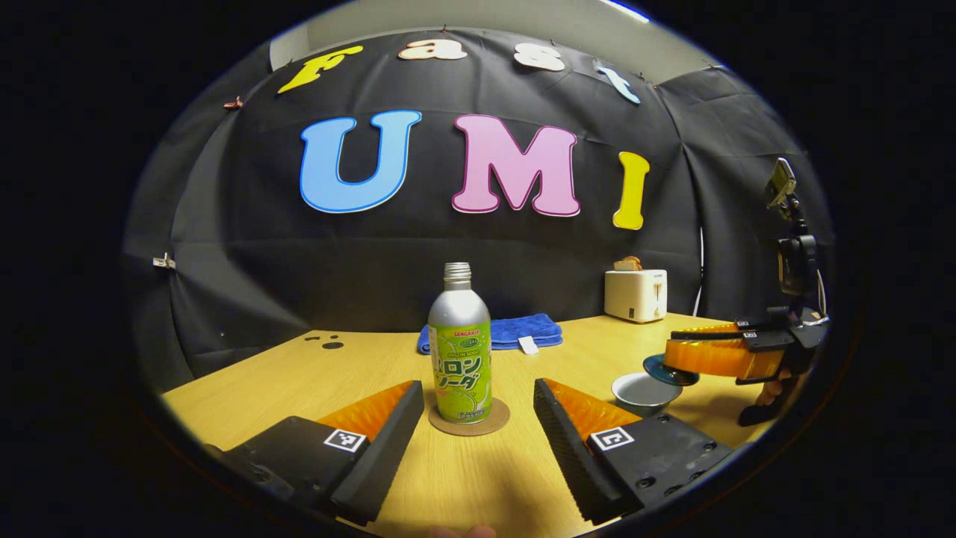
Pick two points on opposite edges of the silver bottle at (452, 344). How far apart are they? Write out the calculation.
True size ~ 5.8 cm
Opposite edges: (429, 346), (491, 343)
Size in the image = sqrt((491 - 429)**2 + (346 - 343)**2) = 62 px
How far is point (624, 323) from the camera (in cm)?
60.2
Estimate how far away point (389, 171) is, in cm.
47.4
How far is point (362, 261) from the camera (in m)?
0.518
